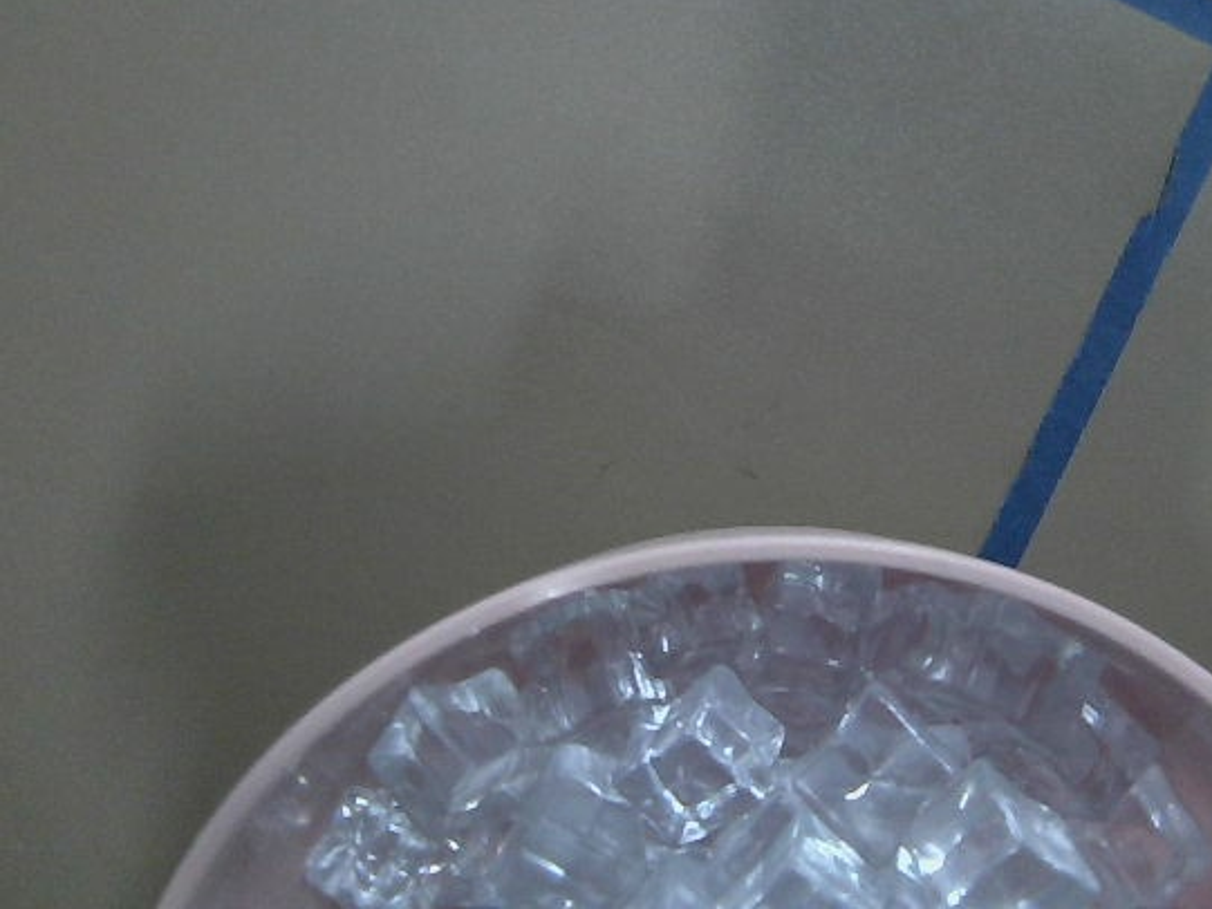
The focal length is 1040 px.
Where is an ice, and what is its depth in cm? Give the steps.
Position in the image: (704, 764)
Edge pixels: (646, 817), (761, 708)
Apparent size = √((761 − 646)² + (817 − 708)²) = 158 px
Actual size ≈ 3.0 cm
Distance from the camera = focal length × actual size / apparent size = 1040 × 3.0 / 158 = 19.7 cm
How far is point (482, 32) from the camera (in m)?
0.233
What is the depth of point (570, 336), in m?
0.239
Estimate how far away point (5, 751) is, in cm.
24.3
